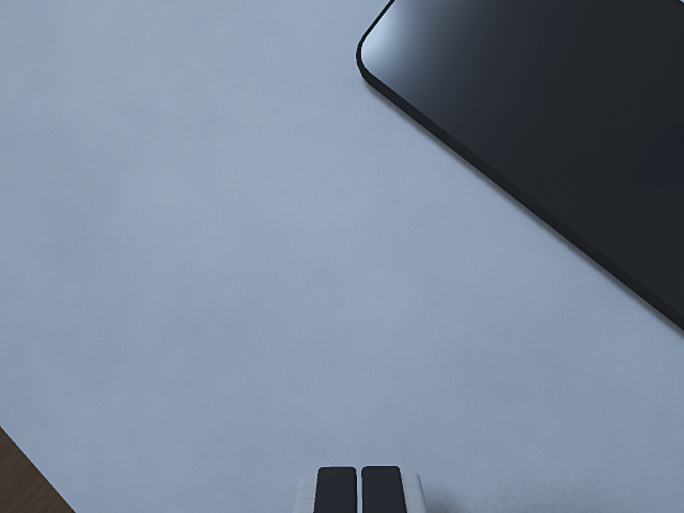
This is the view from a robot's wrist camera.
| claw alignment to point (321, 186) | 1.3 centimeters left; 7.0 centimeters up |
| fingertip plane to the phone | 5.4 centimeters |
| shift to point the fingers at the phone | 6.1 centimeters right; 9.2 centimeters up |
| point (228, 405) side relative to gripper (left/right) | left |
| point (416, 417) approach depth from fingertips | 5.4 centimeters |
| point (416, 417) left/right of gripper | right |
| point (321, 186) along-axis offset from fingertips | 7.2 centimeters |
